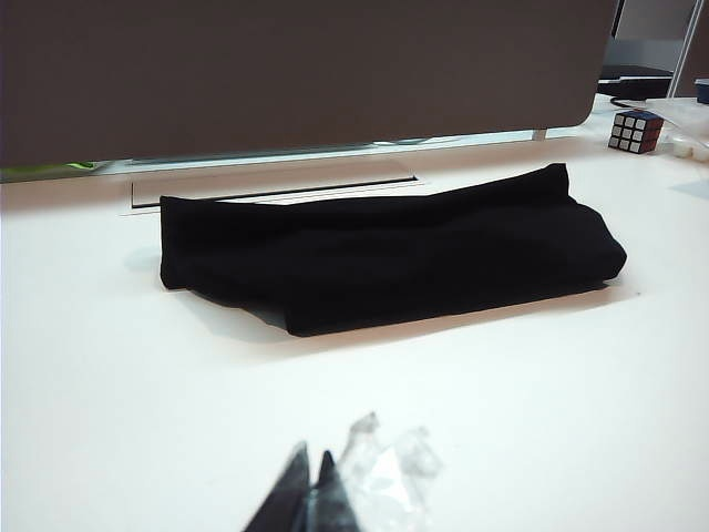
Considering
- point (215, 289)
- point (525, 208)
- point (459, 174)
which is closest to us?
point (215, 289)

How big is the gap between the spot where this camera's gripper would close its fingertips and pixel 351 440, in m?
0.218

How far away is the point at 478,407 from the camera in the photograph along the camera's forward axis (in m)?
0.331

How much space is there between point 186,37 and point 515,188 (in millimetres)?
449

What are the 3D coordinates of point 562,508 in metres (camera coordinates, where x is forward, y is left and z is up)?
(0.268, -0.105, -0.128)

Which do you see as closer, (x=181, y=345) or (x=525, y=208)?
(x=181, y=345)

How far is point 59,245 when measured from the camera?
0.508 m

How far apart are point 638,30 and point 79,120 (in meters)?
1.127

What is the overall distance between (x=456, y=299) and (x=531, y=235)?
0.120 meters

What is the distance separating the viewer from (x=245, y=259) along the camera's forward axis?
43.8 centimetres

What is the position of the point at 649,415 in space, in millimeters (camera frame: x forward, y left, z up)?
(331, -187, -97)

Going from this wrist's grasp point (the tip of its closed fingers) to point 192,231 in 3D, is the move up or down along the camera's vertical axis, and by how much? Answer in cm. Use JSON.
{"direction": "up", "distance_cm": 7.2}

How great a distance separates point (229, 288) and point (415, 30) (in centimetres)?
50.9

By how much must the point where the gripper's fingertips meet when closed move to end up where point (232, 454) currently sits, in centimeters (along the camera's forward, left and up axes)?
(19.5, 6.6, -7.0)

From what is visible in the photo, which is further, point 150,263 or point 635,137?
point 635,137

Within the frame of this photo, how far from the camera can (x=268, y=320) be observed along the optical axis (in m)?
0.406

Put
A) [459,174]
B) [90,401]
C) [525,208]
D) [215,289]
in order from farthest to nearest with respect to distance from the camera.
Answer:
[459,174], [525,208], [215,289], [90,401]

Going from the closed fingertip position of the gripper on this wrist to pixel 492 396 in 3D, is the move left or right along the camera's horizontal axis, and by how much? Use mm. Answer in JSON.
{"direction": "right", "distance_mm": 96}

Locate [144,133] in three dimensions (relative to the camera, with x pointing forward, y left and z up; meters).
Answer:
(0.685, 0.297, 0.181)

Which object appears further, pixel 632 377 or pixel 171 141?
pixel 171 141

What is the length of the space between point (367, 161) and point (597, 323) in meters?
0.468

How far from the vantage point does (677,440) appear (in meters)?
0.312

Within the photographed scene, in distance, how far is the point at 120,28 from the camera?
61.1 cm

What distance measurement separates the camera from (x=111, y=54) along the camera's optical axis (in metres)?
0.623

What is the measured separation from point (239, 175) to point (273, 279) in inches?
14.12

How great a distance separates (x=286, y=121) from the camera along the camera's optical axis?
0.736m

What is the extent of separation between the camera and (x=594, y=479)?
0.286 metres
